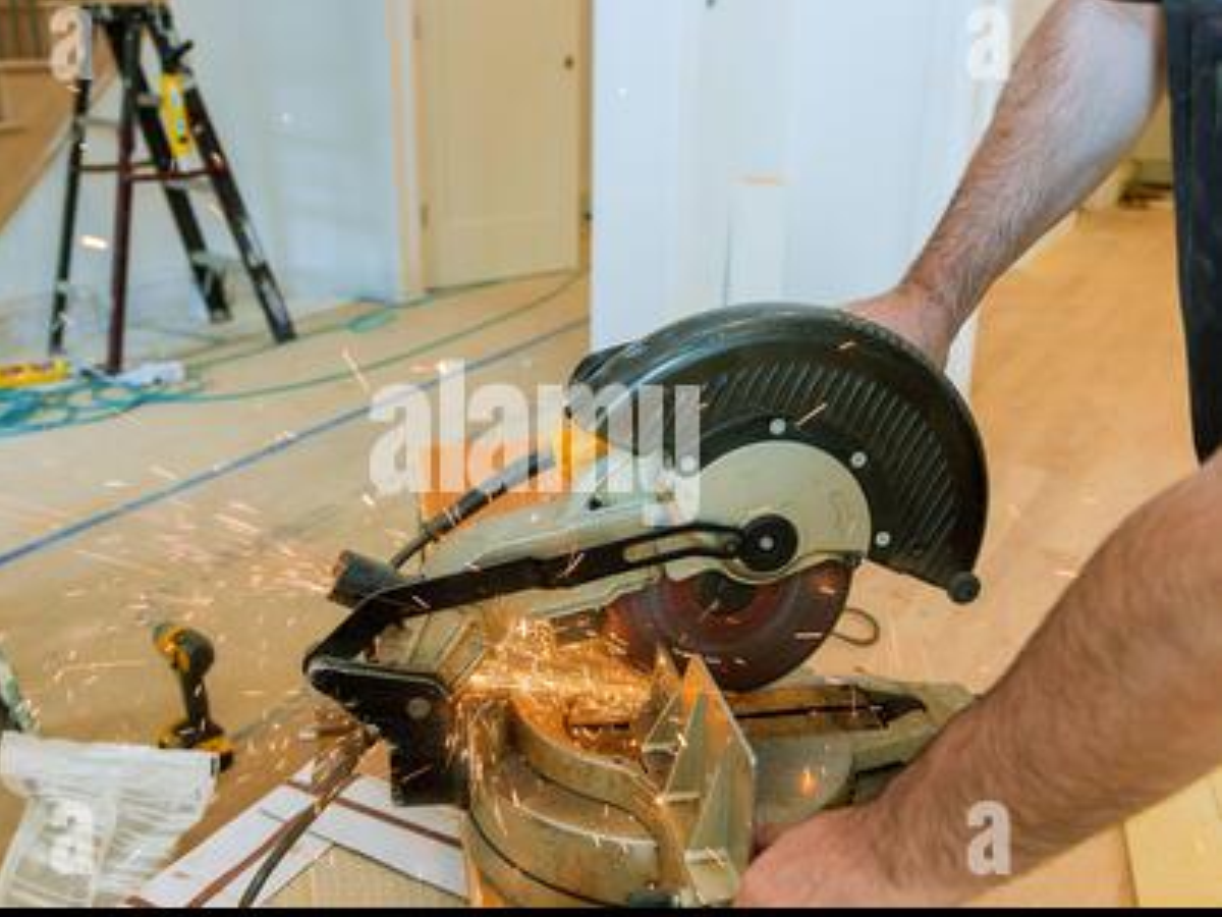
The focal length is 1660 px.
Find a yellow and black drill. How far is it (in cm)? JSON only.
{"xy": [193, 692], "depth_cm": 193.4}
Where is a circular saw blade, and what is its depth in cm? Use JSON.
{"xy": [734, 622], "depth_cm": 141.1}
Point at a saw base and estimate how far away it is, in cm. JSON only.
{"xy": [624, 832], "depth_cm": 130.4}
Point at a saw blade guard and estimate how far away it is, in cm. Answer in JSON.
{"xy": [817, 411], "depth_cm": 134.2}
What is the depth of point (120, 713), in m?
2.257
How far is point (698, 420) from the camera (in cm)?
132.8
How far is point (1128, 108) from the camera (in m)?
1.648
